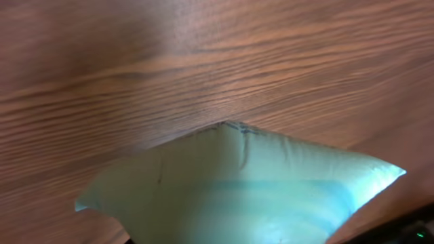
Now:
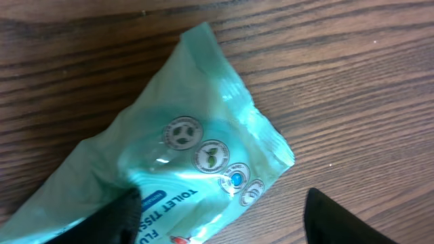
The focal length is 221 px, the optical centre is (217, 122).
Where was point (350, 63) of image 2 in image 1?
[279, 84]
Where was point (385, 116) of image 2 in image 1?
[302, 109]
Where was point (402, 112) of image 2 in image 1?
[310, 107]
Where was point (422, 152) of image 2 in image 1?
[327, 129]
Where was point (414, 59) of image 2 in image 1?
[310, 81]
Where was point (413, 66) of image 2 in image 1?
[311, 84]
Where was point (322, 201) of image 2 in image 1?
on the gripper
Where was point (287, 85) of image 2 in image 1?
[250, 95]
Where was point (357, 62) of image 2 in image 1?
[282, 83]
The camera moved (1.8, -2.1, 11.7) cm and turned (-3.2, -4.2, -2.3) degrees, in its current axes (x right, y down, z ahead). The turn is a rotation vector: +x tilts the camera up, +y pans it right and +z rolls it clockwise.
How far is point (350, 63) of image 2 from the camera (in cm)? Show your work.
Match in image 1: (279, 84)
Lens distortion: small
Corrected for the turn = (279, 84) rotated by (3.2, 4.2, 2.3) degrees = (299, 73)
Shift in x = 299 - 350 = -51 px
Pixels from centre = 299 - 217 = 82 px
Depth = (focal length * move right - pixels from centre * move ahead) / shift = (221 * 1.8 - 82 * 11.7) / (-51) = (397.8 - 959.4) / (-51) = -561.6 / (-51) = 11.0 cm
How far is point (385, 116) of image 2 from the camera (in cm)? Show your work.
Match in image 1: (302, 109)
Lens distortion: small
Corrected for the turn = (302, 109) rotated by (3.2, 4.2, 2.3) degrees = (322, 100)
Shift in x = 322 - 385 = -63 px
Pixels from centre = 322 - 217 = 105 px
Depth = (focal length * move right - pixels from centre * move ahead) / shift = (221 * 1.8 - 105 * 11.7) / (-63) = (397.8 - 1228.5) / (-63) = -830.7 / (-63) = 13.2 cm
